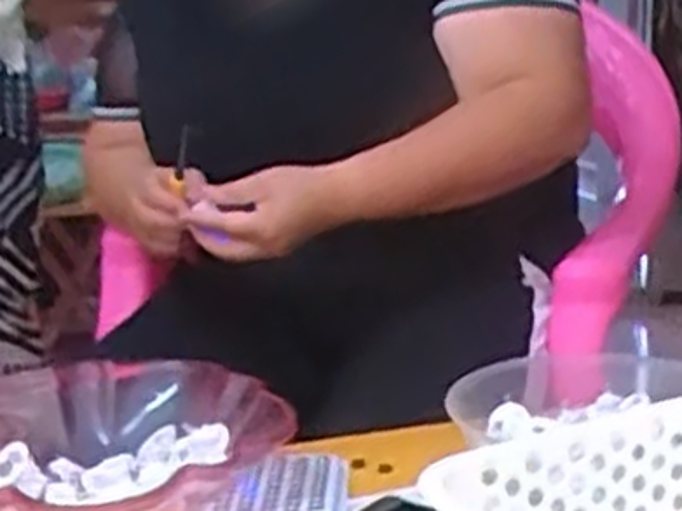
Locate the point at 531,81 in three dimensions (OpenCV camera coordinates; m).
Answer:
(0.180, -0.165, 1.136)

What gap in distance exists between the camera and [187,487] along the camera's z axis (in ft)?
2.399

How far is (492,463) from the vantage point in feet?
1.671

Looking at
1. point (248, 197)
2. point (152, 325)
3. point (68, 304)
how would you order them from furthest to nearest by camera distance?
point (68, 304) > point (152, 325) > point (248, 197)

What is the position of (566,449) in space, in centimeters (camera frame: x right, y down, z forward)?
(9.8, 8.5, 52.6)

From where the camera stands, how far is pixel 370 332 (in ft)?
3.680

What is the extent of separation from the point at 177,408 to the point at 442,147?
394mm

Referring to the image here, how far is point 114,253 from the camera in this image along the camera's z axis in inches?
50.80

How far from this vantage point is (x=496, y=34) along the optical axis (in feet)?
3.659

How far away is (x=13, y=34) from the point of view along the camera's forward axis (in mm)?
1417

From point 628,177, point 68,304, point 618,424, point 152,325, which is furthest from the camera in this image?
point 68,304

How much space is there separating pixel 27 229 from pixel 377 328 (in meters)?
0.623

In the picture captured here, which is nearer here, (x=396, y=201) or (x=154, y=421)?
(x=154, y=421)

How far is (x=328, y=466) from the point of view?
0.818 metres

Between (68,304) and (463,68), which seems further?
(68,304)

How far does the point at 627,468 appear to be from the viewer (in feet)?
1.777

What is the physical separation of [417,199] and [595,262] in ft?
0.588

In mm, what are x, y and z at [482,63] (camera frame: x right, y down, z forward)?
(131, -178, 1114)

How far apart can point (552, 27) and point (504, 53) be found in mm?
49

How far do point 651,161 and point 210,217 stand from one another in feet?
1.834

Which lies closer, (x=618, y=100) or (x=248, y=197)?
(x=248, y=197)

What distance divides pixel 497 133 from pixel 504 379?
279 millimetres

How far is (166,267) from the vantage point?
3.908ft
